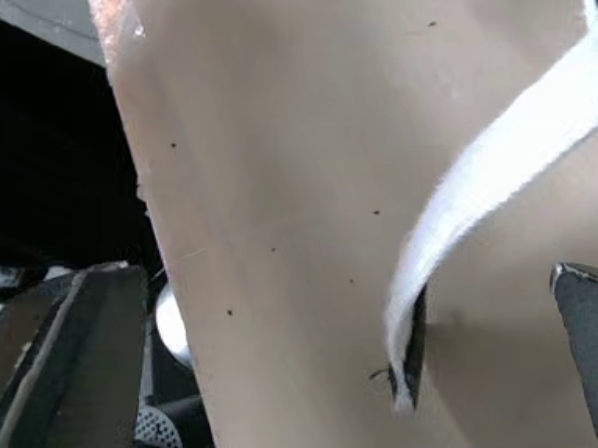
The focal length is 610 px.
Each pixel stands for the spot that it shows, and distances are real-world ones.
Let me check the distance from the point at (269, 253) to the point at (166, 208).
5.3 cm.
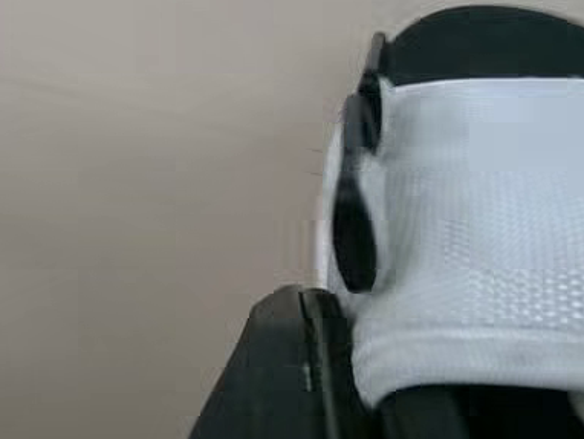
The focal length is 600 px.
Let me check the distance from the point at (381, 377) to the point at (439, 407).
0.7 cm.
